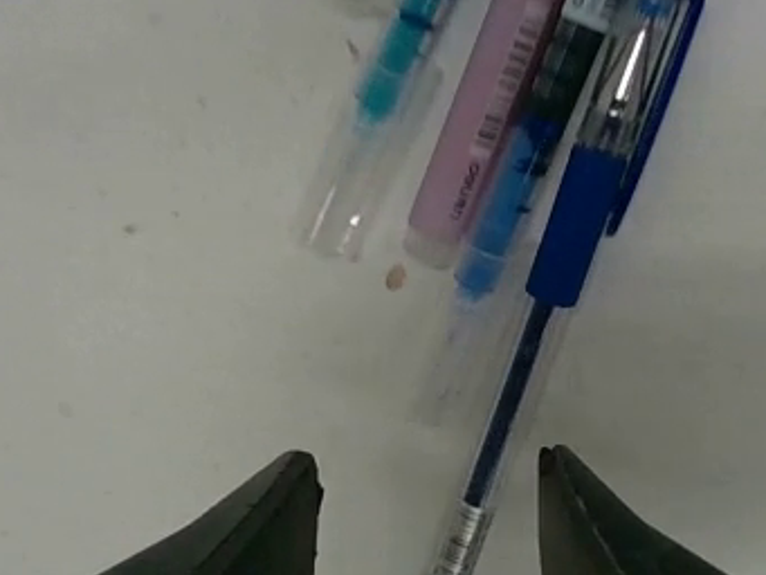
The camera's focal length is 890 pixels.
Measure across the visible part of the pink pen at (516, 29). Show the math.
Real size ≈ 1.2 cm
Edge pixels: (485, 17), (544, 40)
Size in pixels = √((544 − 485)² + (40 − 17)²) = 63 px
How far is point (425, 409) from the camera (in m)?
0.193
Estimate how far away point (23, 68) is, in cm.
21.1
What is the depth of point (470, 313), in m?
0.183
